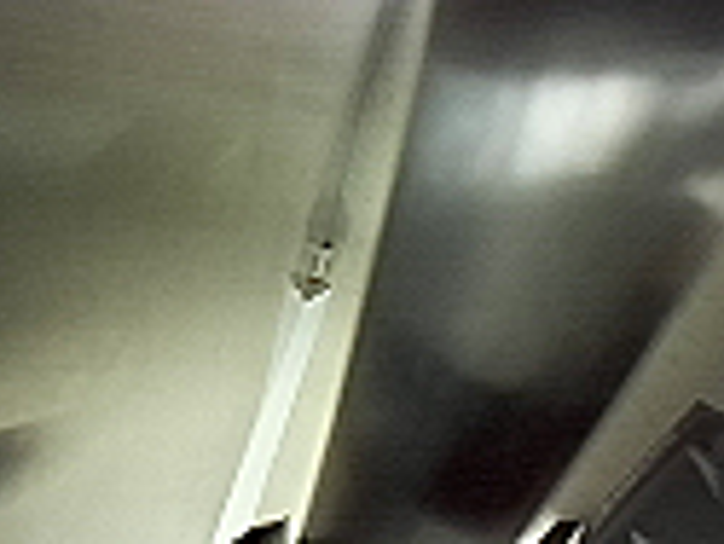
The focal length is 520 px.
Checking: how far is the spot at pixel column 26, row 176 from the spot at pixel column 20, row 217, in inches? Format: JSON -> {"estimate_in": 0.6}
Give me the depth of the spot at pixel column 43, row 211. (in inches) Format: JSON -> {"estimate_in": 6.2}
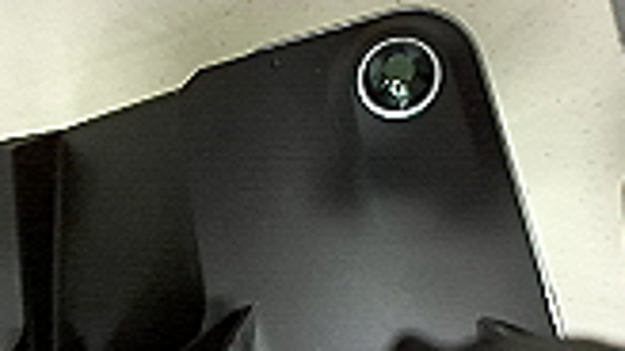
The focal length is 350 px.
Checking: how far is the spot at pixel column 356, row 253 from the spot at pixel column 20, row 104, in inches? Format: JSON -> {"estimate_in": 29.9}
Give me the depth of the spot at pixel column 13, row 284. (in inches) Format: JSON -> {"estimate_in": 12.3}
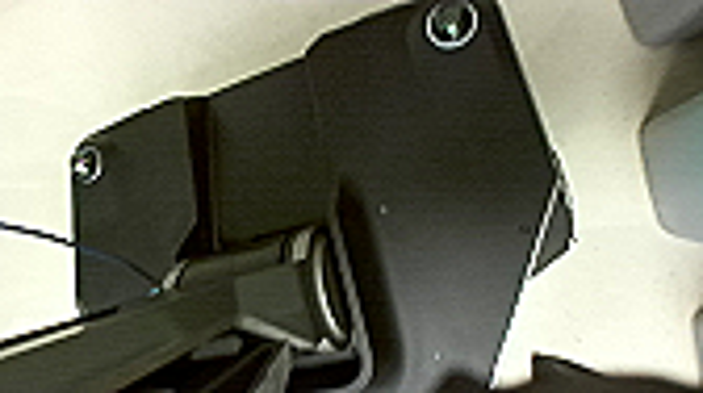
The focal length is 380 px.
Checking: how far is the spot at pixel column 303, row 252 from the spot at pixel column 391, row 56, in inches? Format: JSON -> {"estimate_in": 9.6}
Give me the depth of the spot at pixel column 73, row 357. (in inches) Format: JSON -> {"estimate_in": 7.0}
